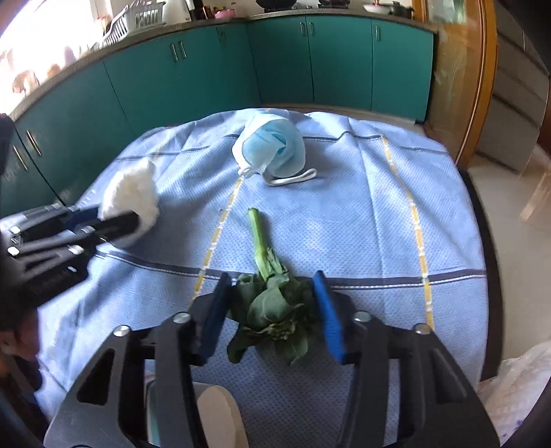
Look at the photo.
The range from the camera to the surface at (264, 168) is 7 in.
Comparing how far the surface at (251, 278) and the surface at (304, 229) are from the camera, the farther is the surface at (304, 229).
Seen from the camera, the surface at (344, 190) lies at a depth of 7 in.
The range from the camera to the surface at (378, 275) is 5 in.
Of the surface at (122, 73) and the surface at (421, 260), the one farther from the camera is the surface at (122, 73).
